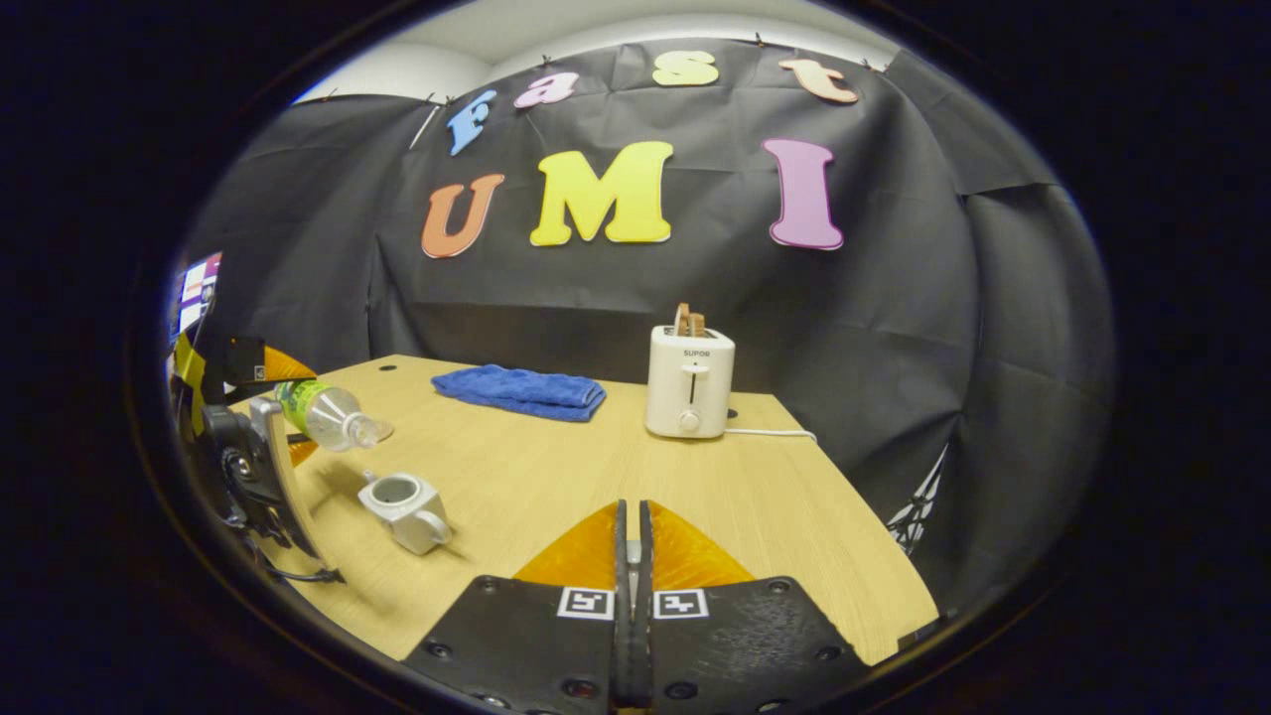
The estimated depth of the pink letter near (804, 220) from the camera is fifty-two centimetres.
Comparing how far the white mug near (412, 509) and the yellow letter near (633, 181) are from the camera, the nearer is the white mug.
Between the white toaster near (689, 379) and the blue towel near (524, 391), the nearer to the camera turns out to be the white toaster.
